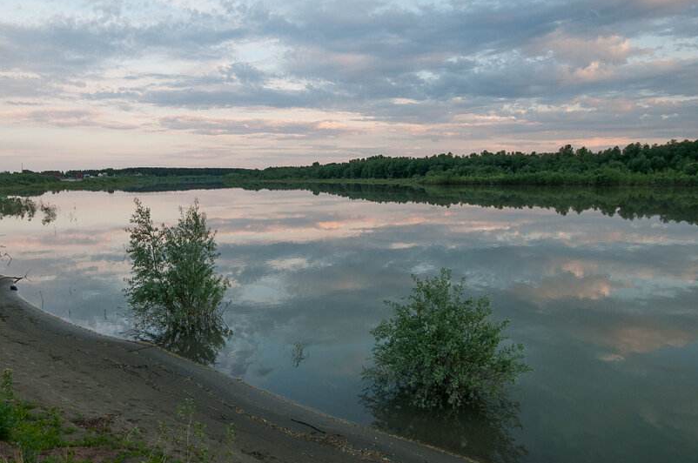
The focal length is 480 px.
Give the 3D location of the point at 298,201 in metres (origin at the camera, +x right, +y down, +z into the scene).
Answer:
(-7.75, -4.42, 70.00)

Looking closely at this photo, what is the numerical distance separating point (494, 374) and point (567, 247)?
22289 mm

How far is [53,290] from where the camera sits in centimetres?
1938

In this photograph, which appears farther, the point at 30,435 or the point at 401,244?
the point at 401,244

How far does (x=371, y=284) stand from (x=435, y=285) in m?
10.1

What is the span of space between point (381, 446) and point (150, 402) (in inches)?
186

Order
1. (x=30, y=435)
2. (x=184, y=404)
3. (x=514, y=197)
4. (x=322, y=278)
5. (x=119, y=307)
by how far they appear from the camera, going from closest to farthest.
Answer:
1. (x=30, y=435)
2. (x=184, y=404)
3. (x=119, y=307)
4. (x=322, y=278)
5. (x=514, y=197)

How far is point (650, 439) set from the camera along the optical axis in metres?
10.4

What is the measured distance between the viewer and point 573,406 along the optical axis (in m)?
11.6

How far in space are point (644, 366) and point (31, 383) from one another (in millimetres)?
15039

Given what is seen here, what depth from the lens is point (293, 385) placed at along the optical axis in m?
12.2

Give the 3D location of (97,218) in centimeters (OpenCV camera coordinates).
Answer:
(-2521, -130, 4468)

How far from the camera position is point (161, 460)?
6.58 m

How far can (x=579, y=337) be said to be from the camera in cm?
1590

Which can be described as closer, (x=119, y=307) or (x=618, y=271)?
(x=119, y=307)

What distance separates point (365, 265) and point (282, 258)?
4.83 metres

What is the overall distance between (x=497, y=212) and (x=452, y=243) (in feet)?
72.3

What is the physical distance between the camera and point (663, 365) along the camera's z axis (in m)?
14.1

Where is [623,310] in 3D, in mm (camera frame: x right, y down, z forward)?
(9679, 2815, 18786)

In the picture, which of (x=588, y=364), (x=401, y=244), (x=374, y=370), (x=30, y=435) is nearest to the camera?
(x=30, y=435)

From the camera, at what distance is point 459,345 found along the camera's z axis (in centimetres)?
1105

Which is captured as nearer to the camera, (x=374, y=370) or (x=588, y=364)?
(x=374, y=370)

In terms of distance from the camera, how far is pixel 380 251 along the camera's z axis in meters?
28.8
